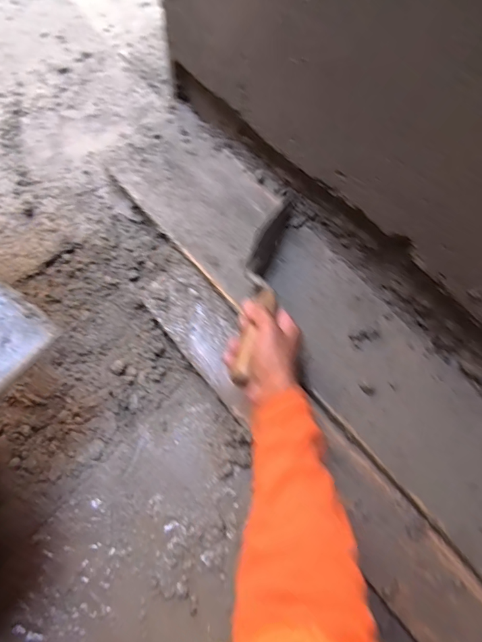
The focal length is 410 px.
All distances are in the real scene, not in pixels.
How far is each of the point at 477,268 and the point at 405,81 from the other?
0.19 m

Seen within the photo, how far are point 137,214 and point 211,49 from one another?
255 mm

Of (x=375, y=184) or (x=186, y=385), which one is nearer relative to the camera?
(x=375, y=184)

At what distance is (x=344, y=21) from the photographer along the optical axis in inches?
14.21

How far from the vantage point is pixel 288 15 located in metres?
0.40

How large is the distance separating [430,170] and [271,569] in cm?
37.2

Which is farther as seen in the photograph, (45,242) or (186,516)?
(45,242)

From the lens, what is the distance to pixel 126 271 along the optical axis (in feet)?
2.06

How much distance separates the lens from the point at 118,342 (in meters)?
0.61

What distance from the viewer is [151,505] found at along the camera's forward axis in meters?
0.53

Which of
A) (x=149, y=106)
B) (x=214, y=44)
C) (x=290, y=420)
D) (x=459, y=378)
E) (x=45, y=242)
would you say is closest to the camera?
(x=290, y=420)

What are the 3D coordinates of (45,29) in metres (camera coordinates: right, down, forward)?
(-0.372, -0.555, 0.776)

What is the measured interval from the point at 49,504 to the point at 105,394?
0.15 meters

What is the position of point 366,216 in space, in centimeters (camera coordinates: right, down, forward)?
(15.3, -12.8, 50.0)

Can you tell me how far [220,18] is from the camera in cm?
47.5

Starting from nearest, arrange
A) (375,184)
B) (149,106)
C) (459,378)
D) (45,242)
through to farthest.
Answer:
(375,184)
(459,378)
(45,242)
(149,106)

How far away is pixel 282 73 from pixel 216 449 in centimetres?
46.5

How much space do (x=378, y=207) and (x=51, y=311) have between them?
1.587 ft

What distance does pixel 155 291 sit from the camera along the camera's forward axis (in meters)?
0.58

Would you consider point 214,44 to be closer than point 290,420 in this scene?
No

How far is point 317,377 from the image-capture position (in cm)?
55.0

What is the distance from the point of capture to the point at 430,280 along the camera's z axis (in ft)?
1.62

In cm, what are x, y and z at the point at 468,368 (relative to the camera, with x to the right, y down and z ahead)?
(30.5, 6.3, 54.8)
